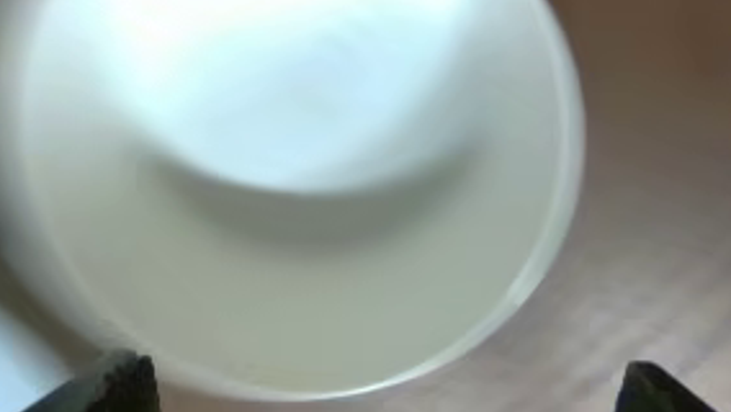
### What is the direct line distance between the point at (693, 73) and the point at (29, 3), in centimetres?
about 17.2 centimetres

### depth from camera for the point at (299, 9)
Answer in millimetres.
about 208 millimetres

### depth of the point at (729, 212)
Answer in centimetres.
about 22.4 centimetres

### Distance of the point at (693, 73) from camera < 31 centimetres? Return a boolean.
true

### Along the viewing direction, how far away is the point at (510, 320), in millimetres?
about 239 millimetres

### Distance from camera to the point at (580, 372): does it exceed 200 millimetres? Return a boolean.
true

